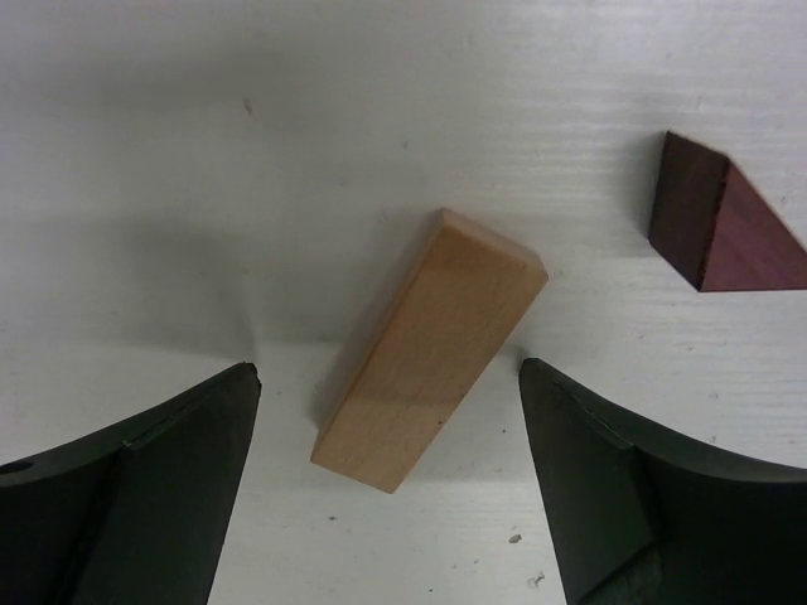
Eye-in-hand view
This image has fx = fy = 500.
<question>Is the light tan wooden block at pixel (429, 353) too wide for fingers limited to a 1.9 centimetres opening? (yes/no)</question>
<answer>Yes.</answer>
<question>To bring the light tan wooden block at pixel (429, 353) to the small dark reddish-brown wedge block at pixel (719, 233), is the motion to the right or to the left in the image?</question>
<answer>Right.</answer>
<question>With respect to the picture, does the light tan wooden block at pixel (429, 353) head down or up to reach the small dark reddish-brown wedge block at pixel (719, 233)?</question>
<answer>Up.</answer>
